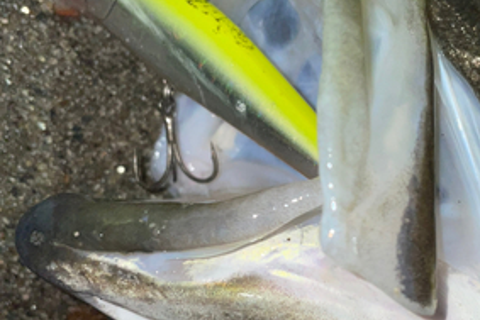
- How far away does the treble hook sit from the point where this was shot? I need it in metres.
- Seen from the camera, the treble hook lies at a depth of 0.287 m.
- Straight-line distance, the point at x=348, y=65 to the fishing lure at x=185, y=44? I need it in metres.
- From the point at x=348, y=65 to the fishing lure at x=185, y=44 it is 0.047 m.
- What is the true 3D distance from the point at x=367, y=232 to the treble hook at x=170, y=151? I need it in metres.
- The Euclidean distance from the point at x=367, y=232 to the treble hook at x=170, y=151 measures 0.081 m.
